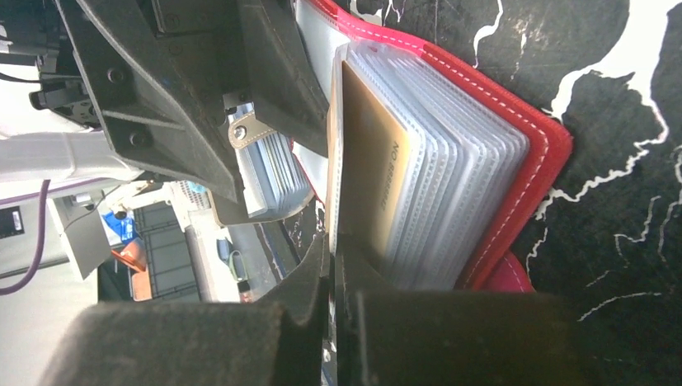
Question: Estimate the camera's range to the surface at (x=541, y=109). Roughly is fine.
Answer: 9 cm.

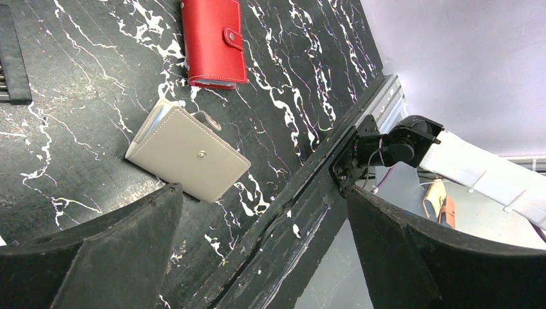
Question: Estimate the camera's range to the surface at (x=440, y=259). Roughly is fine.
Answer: 7 cm.

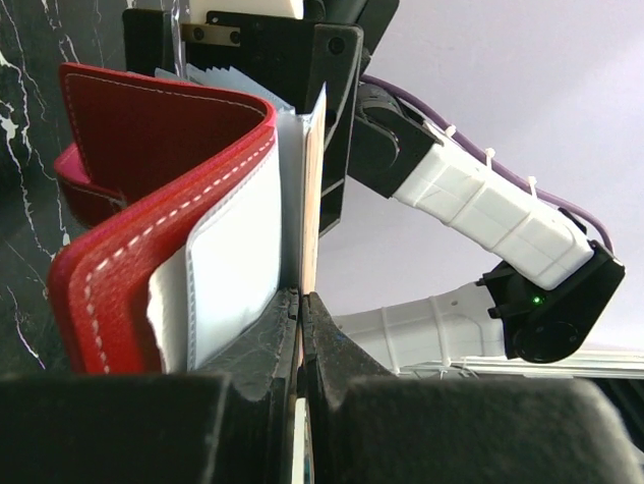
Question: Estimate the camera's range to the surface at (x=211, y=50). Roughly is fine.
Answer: 22 cm.

